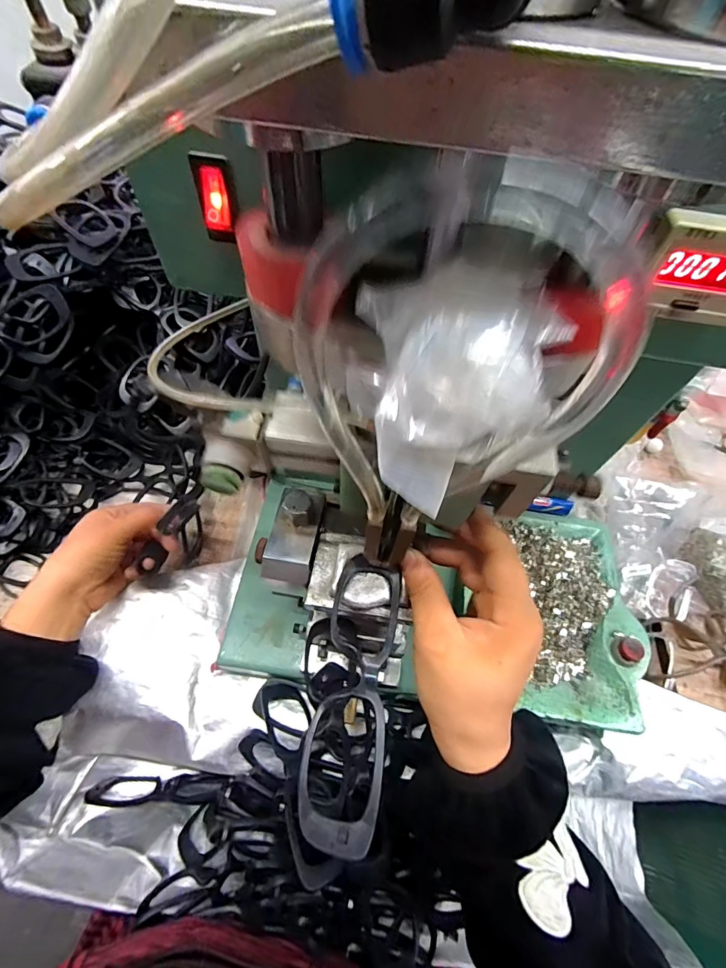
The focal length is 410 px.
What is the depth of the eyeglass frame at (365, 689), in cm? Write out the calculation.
Opposite edges: (365, 559), (328, 858)
Real span ≈ 16.4 cm
Apparent span = √((365 - 328)² + (858 - 559)²) = 301 px
Depth = focal length · real span / apparent span = 410 · 16.4 / 301 = 22.3 cm
